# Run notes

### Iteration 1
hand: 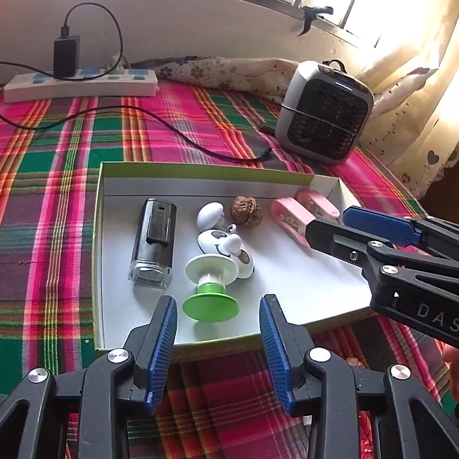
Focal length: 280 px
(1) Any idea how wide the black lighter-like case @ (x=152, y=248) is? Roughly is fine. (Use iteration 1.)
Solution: 25 mm

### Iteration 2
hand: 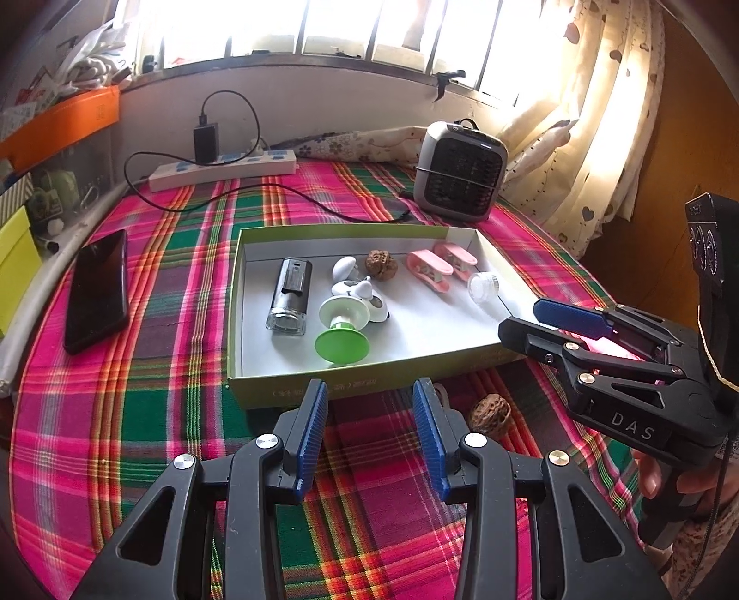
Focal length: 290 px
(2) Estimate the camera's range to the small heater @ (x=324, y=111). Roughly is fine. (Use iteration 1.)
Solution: 315 mm
